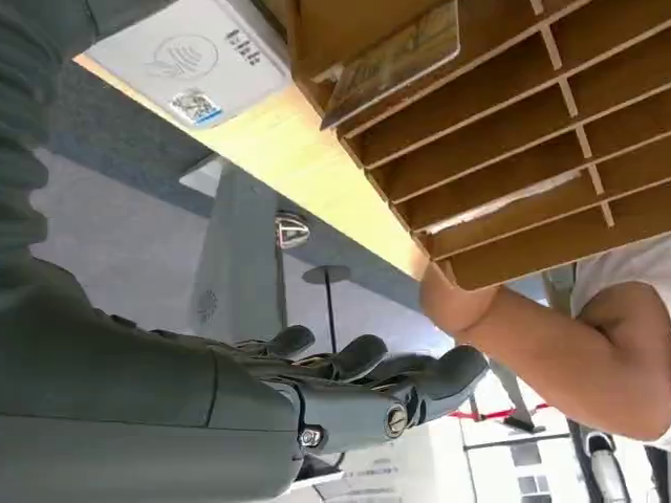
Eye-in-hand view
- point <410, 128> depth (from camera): 228 mm
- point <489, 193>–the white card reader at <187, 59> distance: 176 mm
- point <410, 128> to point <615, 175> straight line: 112 mm
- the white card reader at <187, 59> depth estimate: 240 mm
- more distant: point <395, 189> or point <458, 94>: point <395, 189>
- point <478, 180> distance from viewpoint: 251 mm
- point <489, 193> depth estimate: 246 mm
